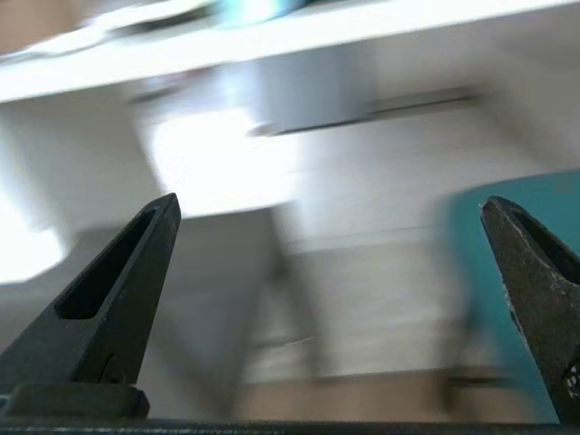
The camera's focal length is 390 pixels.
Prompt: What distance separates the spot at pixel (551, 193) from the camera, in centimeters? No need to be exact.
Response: Estimated at 50 centimeters.

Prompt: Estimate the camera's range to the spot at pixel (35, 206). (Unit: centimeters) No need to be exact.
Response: Somewhere near 79 centimeters.

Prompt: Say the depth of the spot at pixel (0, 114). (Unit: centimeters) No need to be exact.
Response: It's 73 centimeters away.

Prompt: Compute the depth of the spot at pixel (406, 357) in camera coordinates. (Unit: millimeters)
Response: 1018 millimeters from the camera.

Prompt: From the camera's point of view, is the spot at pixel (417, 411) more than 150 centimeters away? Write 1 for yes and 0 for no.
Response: 0

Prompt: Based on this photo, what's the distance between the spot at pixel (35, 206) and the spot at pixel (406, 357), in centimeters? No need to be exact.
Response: Best guess: 94 centimeters.

